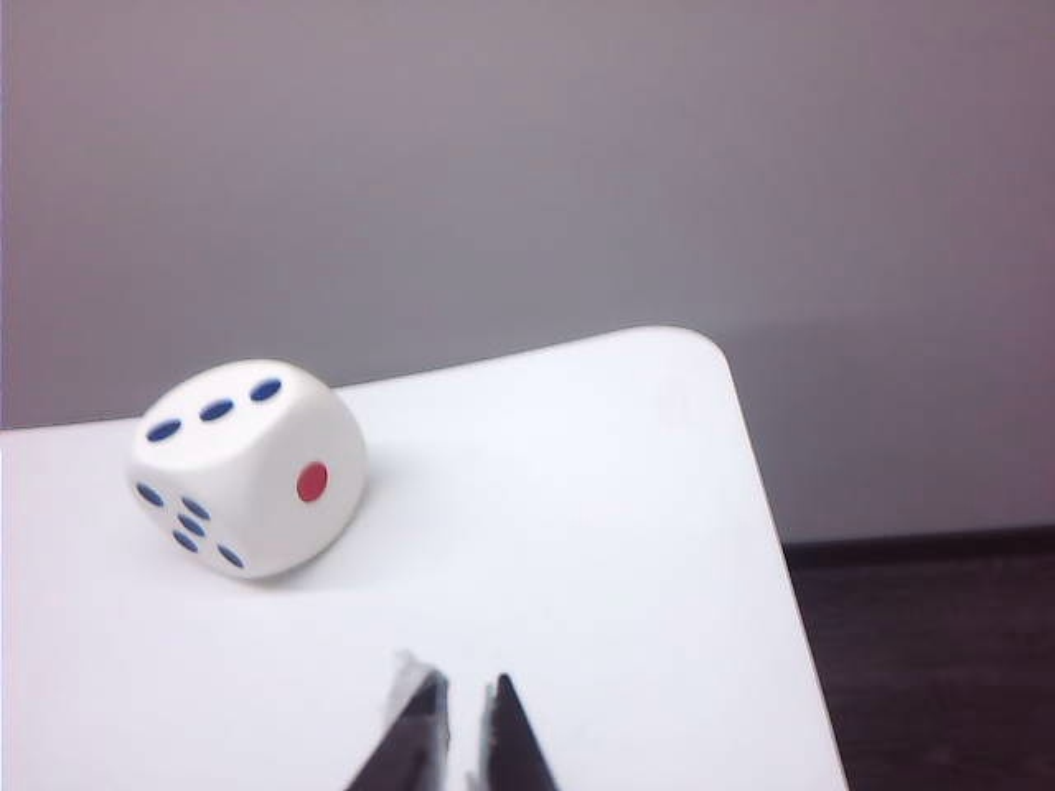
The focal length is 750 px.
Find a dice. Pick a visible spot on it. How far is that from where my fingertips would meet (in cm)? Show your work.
Where the fingertips would meet: pixel (466, 684), depth ≈ 9.6 cm
Dice: pixel (248, 465), depth ≈ 33.4 cm
Forward = object depth - fingertip depth = 33.4 - 9.6 = 23.8 cm
Right of the fingertips ≈ -12.0 cm
Down from the fingertips ≈ -0.5 cm
Total distance = sqrt(forward^2 + right^2 + down^2) = sqrt(23.8^2 + (-12.0)^2 + (-0.5)^2) = 26.7 cm
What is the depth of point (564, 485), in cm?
39.3
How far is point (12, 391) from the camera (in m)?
0.966
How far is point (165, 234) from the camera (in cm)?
81.5
